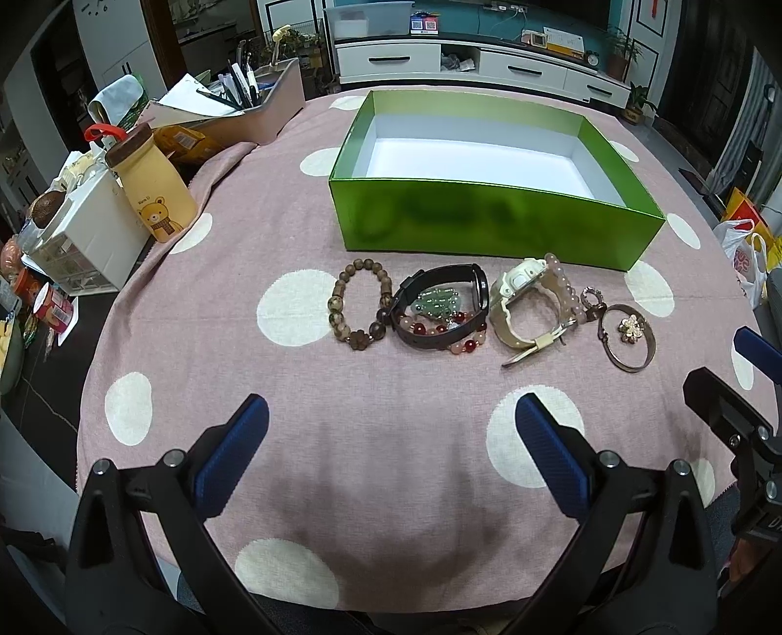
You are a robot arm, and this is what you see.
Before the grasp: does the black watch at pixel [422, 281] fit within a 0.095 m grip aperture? yes
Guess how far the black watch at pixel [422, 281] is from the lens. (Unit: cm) 21.3 cm
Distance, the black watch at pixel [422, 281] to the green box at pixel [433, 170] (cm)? 16.2 cm
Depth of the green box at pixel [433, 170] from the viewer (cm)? 30.3 cm
